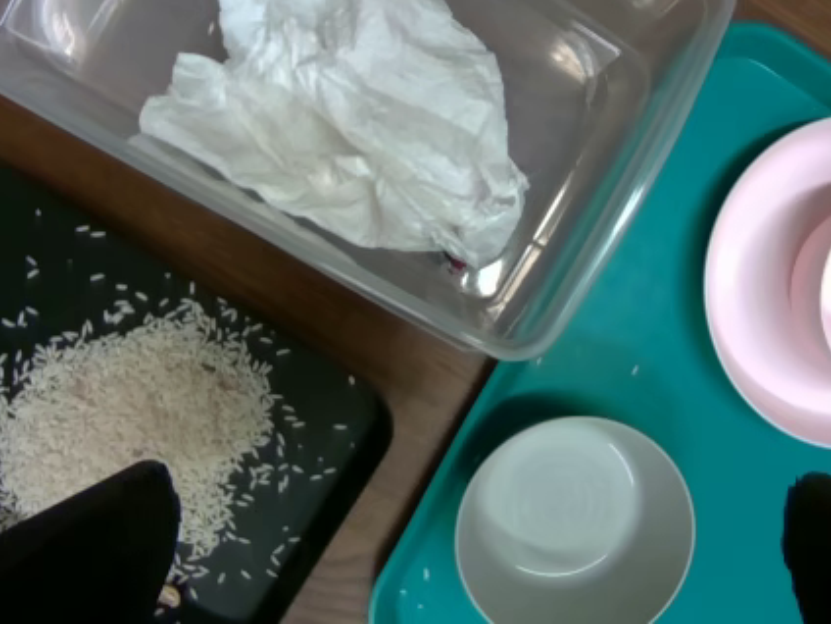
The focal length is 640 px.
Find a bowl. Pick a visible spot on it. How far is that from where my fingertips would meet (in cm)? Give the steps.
Where the fingertips would meet: at (477, 498), depth ~ 9.5 cm
Bowl: at (575, 522), depth ~ 35.7 cm
Ahead = object depth - fingertip depth = 35.7 - 9.5 = 26.2 cm
Right of the fingertips ~ 5.2 cm
Down from the fingertips ~ 10.6 cm
Total distance = sqrt(ahead**2 + right**2 + down**2) = sqrt(26.2**2 + 5.2**2 + 10.6**2) = 28.7 cm
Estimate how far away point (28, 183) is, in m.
0.323
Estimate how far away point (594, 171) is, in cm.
34.7
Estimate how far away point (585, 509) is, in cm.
35.7
